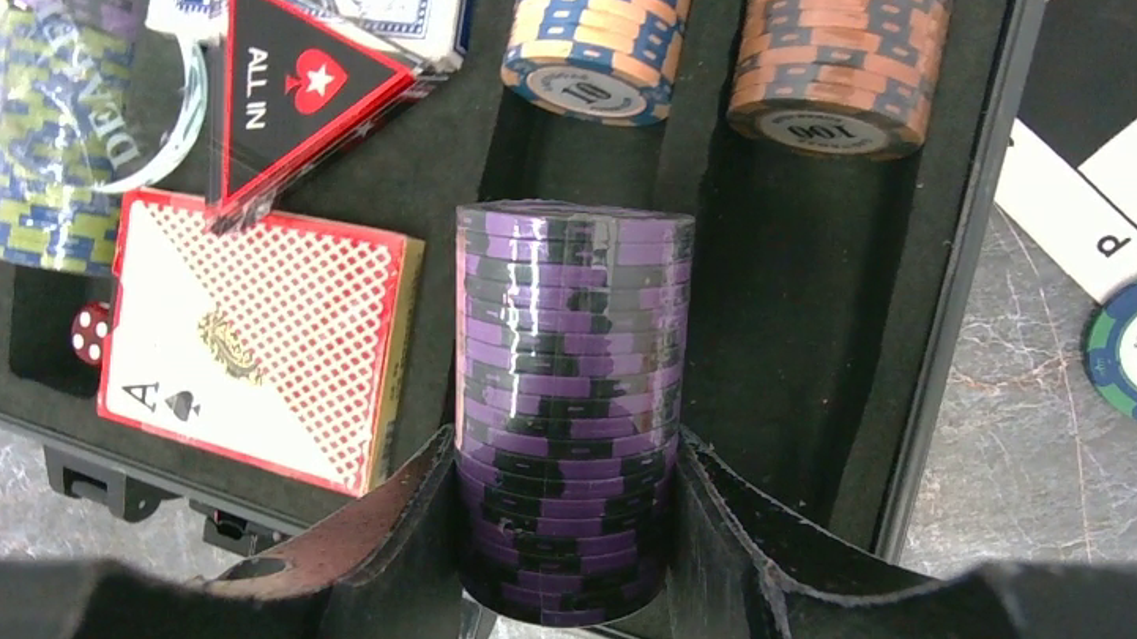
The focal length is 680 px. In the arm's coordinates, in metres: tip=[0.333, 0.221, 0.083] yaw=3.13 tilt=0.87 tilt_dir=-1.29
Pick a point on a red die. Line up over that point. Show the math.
Red die: pixel (92, 325)
Spot straight below the gripper: (566, 437)
Gap right in the picture: about -0.159 m
Gap up in the picture: about 0.023 m
Picture right, in the arm's axes = (cos(yaw), sin(yaw)) = (cos(3.13), sin(3.13)) = (-1.000, 0.012)
Picture up, in the arm's axes = (-sin(yaw), cos(yaw)) = (-0.012, -1.000)
Move = gap right * picture right + gap up * picture up = -0.159 * (-1.000, 0.012) + 0.023 * (-0.012, -1.000) = (0.159, -0.025) m
Goal = tip + move = (0.333, 0.221) + (0.159, -0.025) = (0.492, 0.196) m
Distance to move = sqrt(0.159^2 + (-0.025)^2) = 0.161 m
Lined up already (within 0.02 m)? 0.161 >= 0.02, so no
